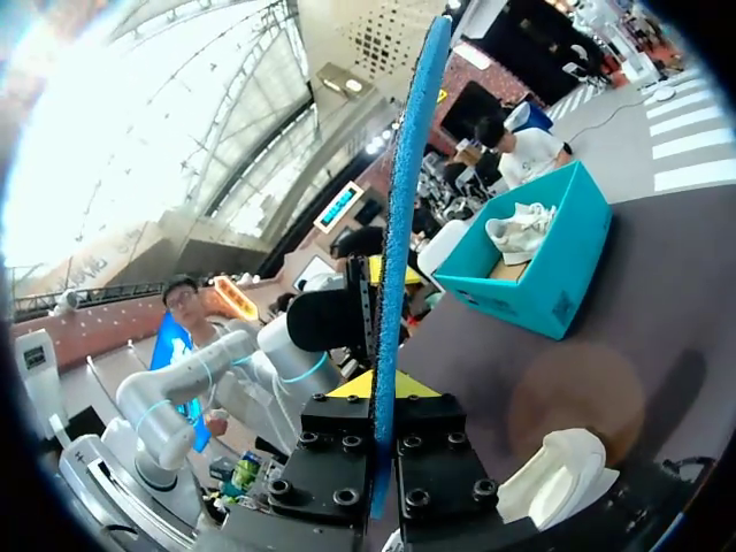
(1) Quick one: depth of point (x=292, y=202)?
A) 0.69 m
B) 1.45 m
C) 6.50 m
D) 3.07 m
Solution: C
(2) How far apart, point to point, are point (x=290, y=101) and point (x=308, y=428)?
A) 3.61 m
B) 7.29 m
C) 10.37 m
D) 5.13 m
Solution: B
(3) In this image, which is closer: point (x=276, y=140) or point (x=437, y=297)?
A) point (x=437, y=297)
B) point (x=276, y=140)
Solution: A
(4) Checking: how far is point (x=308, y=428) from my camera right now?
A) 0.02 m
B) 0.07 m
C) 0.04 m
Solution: B
